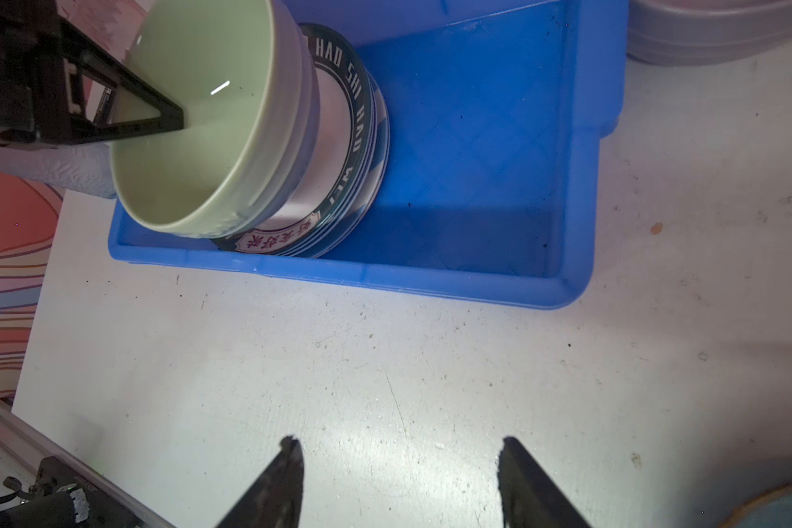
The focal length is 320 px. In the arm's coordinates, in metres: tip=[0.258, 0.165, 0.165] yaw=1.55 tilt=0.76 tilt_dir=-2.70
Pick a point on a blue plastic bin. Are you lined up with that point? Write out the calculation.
Blue plastic bin: pixel (496, 70)
Going straight down, the gripper lands at: (478, 387)
Error right in the image: about 0.028 m
Error up in the image: about 0.234 m
Image right, in the arm's axes = (cos(yaw), sin(yaw)) = (cos(1.55), sin(1.55)) = (0.021, 1.000)
Image up, in the arm's axes = (-sin(yaw), cos(yaw)) = (-1.000, 0.021)
Move = error right * image right + error up * image up = 0.028 * (0.021, 1.000) + 0.234 * (-1.000, 0.021) = (-0.233, 0.033) m
Goal = tip + move = (0.258, 0.165) + (-0.233, 0.033) = (0.025, 0.198) m
Length of the move = sqrt((-0.233)^2 + 0.033^2) = 0.235 m
Lined up (within 0.02 m)? 0.235 >= 0.02, so no
